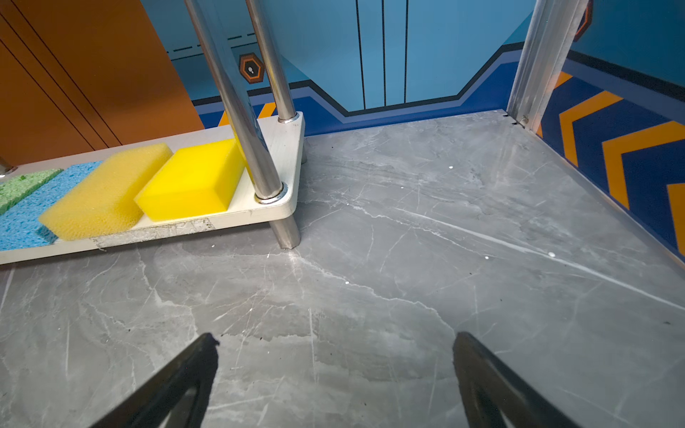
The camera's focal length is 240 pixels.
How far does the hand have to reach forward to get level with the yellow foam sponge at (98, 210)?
Around 4.8in
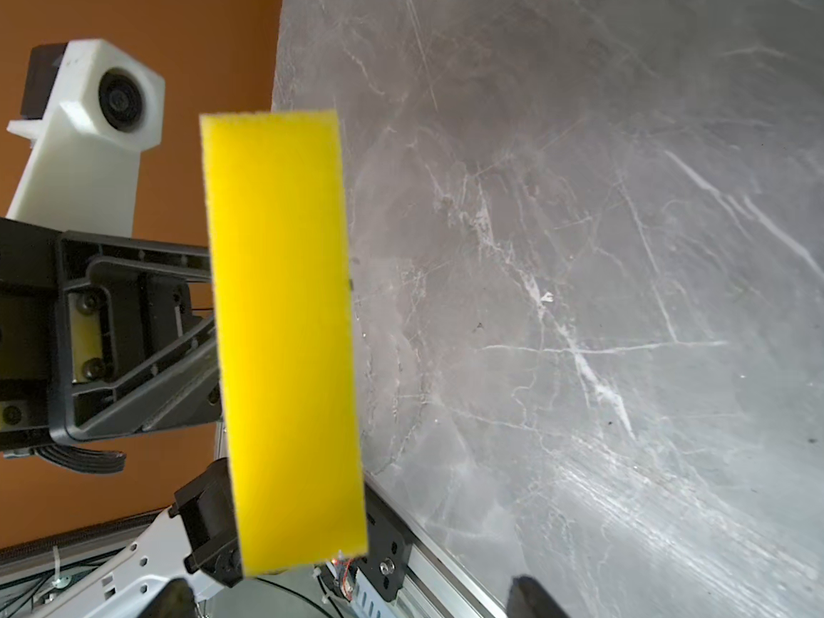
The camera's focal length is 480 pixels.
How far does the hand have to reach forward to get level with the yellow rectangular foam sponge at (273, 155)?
Around 1.3in
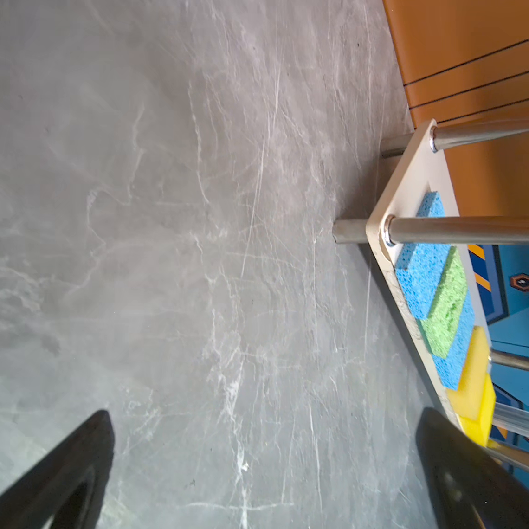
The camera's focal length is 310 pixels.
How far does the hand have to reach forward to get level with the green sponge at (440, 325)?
Around 8.8in
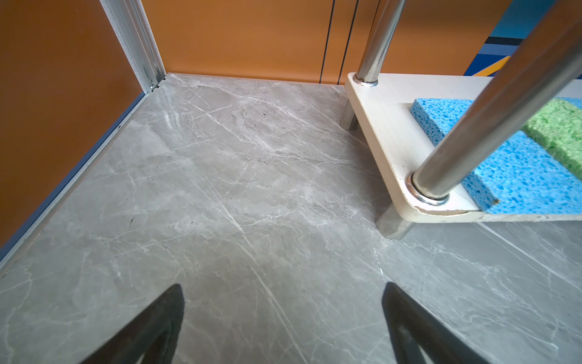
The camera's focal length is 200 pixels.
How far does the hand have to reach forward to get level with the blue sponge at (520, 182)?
Around 2.5in
